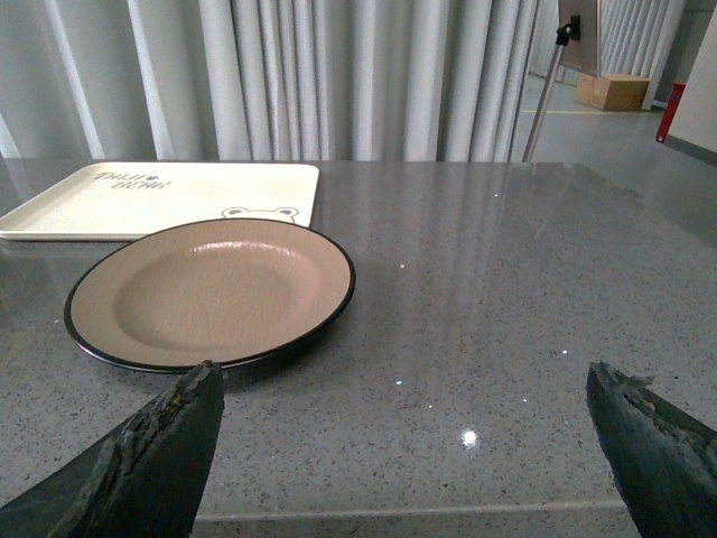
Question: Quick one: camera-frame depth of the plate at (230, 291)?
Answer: About 406 mm

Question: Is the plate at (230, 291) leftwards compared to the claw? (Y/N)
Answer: Y

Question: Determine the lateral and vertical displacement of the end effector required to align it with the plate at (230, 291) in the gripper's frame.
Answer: Left by 126 mm / down by 148 mm

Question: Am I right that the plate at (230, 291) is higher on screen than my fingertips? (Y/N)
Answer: Y

